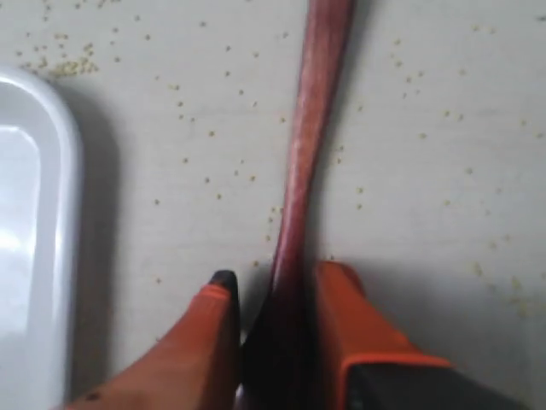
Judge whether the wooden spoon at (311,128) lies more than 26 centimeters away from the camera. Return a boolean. false
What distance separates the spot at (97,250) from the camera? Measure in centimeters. 13.4 centimeters
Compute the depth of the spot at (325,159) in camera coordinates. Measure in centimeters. 12.8 centimeters
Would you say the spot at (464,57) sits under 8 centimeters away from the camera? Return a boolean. false
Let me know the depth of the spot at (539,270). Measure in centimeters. 12.0 centimeters
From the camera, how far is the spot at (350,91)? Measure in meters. 0.128 meters
